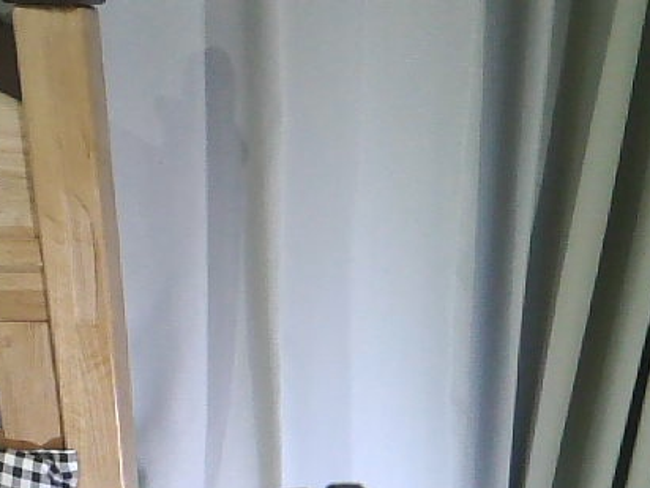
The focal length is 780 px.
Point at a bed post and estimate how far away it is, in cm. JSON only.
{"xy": [57, 38], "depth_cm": 68.2}
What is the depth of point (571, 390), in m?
1.106
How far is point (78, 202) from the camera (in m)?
0.741
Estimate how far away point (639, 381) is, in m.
1.054
